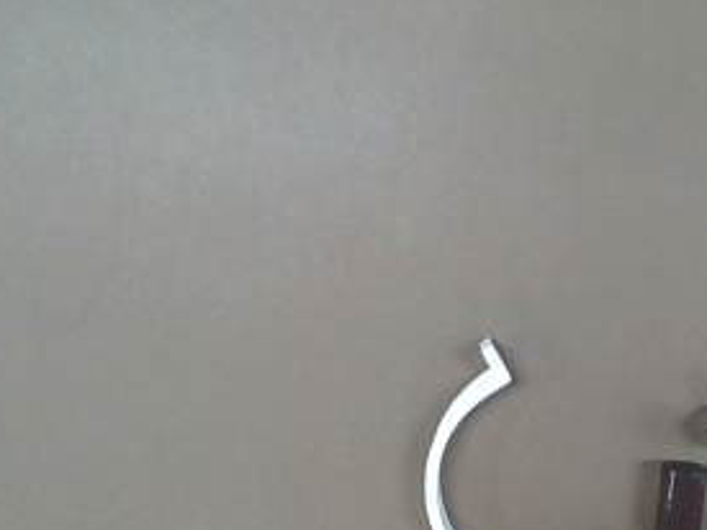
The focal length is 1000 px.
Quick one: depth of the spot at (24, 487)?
66.8 cm.

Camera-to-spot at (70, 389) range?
66.0 cm.

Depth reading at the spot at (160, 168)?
64.5 cm.

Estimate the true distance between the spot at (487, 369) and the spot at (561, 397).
5.3 cm.

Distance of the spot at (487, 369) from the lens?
59.9 cm.

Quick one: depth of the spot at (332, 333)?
63.1 cm.

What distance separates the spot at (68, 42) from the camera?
65.1 cm.

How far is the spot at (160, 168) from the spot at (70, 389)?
15.4 cm.

